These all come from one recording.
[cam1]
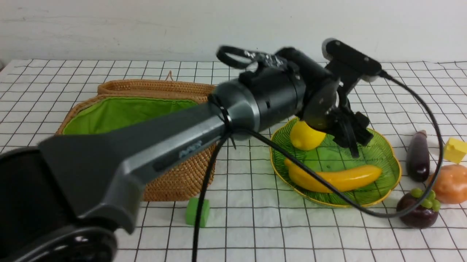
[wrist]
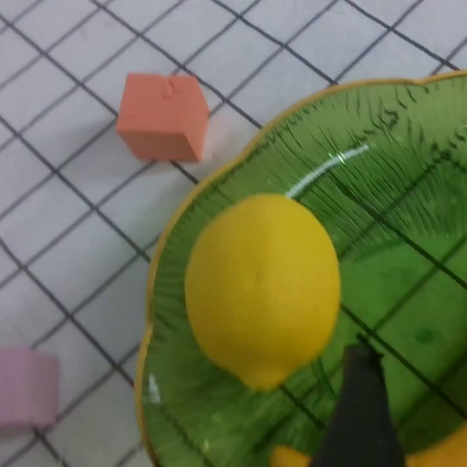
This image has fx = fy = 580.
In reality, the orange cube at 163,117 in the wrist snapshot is 4.6 cm wide.
